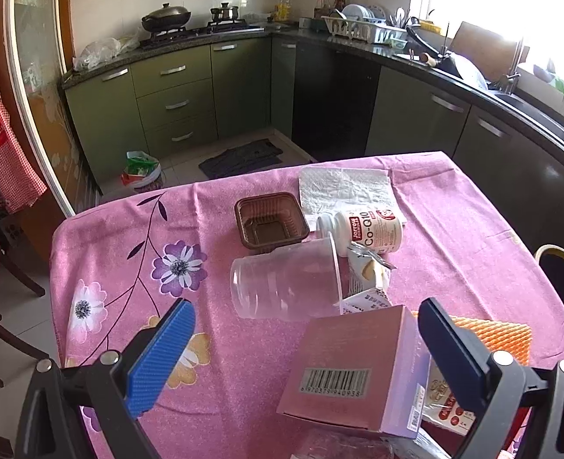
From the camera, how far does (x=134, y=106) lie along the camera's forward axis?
4.021ft

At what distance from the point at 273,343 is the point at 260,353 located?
1.4 centimetres

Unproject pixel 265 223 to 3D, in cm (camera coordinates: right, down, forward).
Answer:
(-1.8, -0.7, 30.7)

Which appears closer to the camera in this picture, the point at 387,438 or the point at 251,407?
the point at 387,438

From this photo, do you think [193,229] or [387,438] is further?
[193,229]

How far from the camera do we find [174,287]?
251 millimetres

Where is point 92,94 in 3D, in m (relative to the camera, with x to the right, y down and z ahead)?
(-1.026, -0.699, 1.033)

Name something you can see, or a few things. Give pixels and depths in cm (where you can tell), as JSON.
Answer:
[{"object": "white supplement bottle", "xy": [366, 228], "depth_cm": 24.7}, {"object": "brown tray", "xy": [271, 219], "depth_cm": 31.0}, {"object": "pink box", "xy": [352, 373], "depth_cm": 13.0}, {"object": "white napkin", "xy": [348, 188], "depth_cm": 33.4}, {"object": "table", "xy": [103, 245], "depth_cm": 27.3}, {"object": "clear plastic cup", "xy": [282, 281]}]

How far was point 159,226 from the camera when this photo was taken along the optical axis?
0.29m

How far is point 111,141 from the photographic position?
1.27m

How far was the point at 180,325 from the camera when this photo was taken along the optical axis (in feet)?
0.32

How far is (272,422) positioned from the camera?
0.549 feet

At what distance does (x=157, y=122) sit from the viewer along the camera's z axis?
1.37 meters

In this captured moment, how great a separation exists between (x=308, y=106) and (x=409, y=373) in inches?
57.48

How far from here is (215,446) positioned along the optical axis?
151 mm

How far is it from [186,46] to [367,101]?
1015 mm

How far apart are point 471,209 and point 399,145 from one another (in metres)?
0.72
